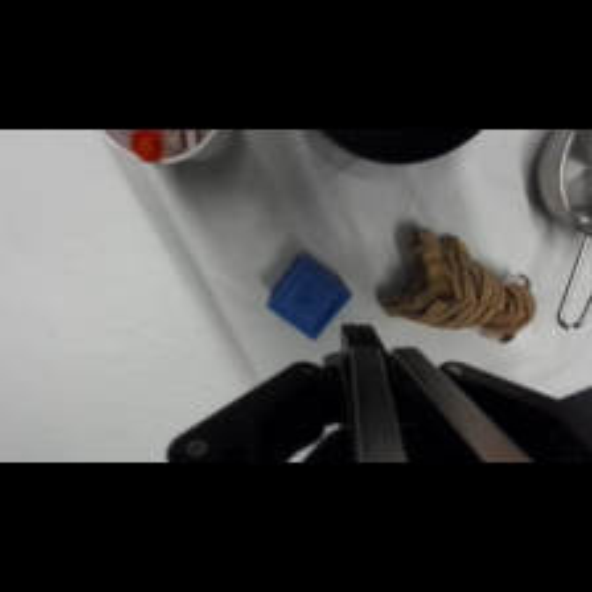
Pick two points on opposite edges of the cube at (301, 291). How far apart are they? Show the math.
Physical size ≈ 5.9 cm
Opposite edges: (281, 276), (334, 315)
Apparent size = √((334 − 281)² + (315 − 276)²) = 66 px
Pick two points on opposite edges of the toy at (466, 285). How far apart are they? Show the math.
Physical size ≈ 6.1 cm
Opposite edges: (454, 328), (474, 260)
Apparent size = √((474 − 454)² + (328 − 260)²) = 71 px
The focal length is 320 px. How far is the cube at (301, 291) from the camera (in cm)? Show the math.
Depth = focal length × physical size / apparent size = 320 × 5.9 / 66 = 28.6 cm
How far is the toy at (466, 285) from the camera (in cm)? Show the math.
Depth = focal length × physical size / apparent size = 320 × 6.1 / 71 = 27.5 cm
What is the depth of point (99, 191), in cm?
30.3
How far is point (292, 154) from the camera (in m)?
0.30
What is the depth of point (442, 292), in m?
0.26
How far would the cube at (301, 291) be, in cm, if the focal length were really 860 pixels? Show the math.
Depth = focal length × physical size / apparent size = 860 × 5.9 / 66 = 76.9 cm
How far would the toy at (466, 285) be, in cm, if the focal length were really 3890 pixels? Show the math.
Depth = focal length × physical size / apparent size = 3890 × 6.1 / 71 = 334.2 cm
